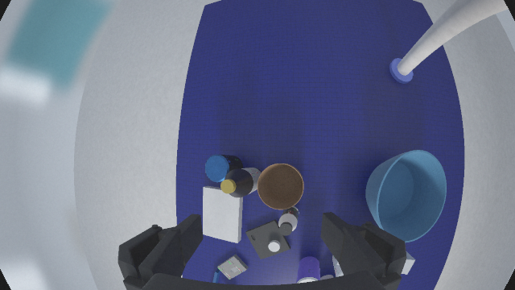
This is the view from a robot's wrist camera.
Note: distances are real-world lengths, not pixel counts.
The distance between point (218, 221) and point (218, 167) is 7.9 inches.
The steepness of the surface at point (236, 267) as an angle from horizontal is 0°.
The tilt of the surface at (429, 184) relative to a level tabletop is 81°.
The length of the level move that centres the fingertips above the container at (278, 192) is 1.1 inches.
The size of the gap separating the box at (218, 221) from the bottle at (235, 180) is 0.6 inches.
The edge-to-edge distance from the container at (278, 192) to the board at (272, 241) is 2.6 inches.
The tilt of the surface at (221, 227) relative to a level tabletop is 0°.
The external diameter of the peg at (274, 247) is 1.4 inches.
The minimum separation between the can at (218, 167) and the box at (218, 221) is 1.3 inches.
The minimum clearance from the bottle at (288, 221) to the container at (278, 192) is 0.7 inches.
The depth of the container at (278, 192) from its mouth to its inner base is 3.8 inches.
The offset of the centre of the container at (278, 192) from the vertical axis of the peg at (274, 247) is 7.8 inches.
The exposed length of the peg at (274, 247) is 0.6 inches.
